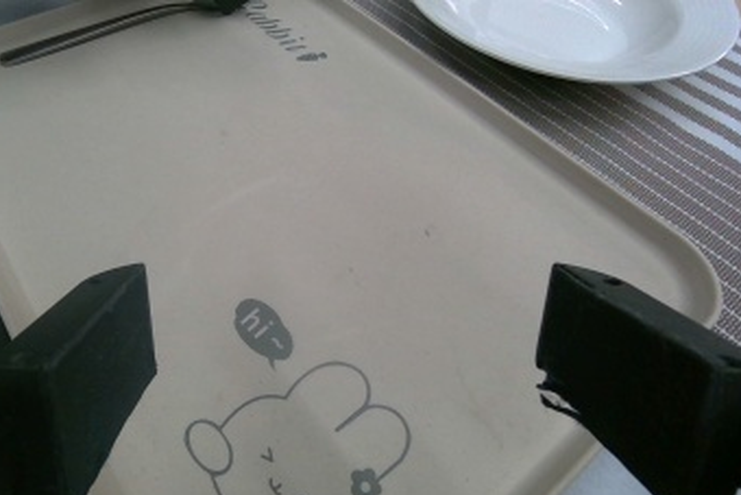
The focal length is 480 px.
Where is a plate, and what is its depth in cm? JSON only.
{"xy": [589, 40], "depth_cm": 31.3}
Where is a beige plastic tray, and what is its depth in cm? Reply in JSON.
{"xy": [349, 214], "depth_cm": 23.6}
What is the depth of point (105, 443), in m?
0.08
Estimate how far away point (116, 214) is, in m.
0.23
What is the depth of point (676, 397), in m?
0.07
